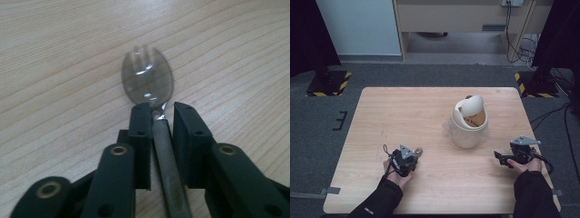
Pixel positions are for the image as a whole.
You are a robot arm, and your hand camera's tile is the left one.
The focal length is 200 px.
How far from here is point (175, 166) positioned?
9.0 centimetres

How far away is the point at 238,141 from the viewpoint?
11.8 cm

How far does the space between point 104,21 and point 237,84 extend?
112 mm

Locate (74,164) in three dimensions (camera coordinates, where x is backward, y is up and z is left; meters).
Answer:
(-0.111, -0.032, 0.040)

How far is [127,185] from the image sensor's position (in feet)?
0.181

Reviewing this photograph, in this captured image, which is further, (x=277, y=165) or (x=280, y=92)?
(x=280, y=92)

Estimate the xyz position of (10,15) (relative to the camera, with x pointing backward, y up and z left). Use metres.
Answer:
(-0.161, 0.078, 0.112)

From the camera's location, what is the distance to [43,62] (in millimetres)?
140

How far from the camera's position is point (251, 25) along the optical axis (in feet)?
0.516

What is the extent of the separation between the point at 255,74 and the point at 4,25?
0.196 metres

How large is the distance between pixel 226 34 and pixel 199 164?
0.118 m

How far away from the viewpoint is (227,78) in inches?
5.37

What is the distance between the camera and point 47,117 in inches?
4.81

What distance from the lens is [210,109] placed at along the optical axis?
0.414ft

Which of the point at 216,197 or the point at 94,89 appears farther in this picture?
the point at 94,89

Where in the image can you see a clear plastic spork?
[147,82]

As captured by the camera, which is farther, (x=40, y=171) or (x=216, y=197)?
(x=40, y=171)

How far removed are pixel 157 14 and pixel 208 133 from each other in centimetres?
12.4
